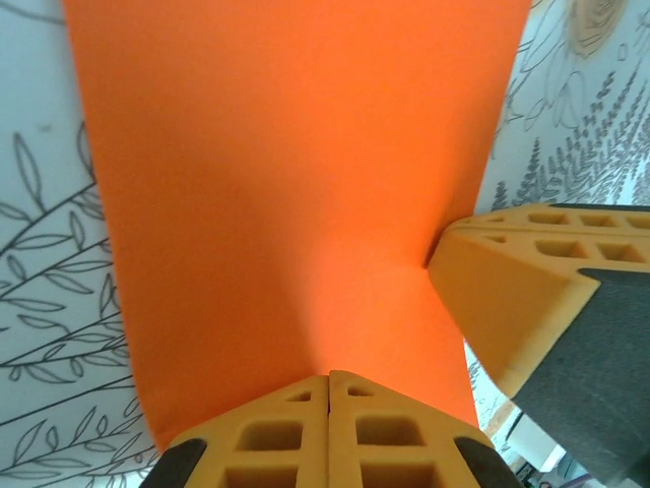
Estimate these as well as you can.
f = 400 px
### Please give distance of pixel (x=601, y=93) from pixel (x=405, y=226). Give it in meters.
0.100

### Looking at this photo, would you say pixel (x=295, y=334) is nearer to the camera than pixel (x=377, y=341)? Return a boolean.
True

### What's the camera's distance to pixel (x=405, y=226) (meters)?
0.099

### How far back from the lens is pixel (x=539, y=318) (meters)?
0.085

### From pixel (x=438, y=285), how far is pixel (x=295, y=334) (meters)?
0.044

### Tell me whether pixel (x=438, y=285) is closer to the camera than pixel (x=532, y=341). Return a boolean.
False

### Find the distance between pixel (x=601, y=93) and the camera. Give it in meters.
0.139

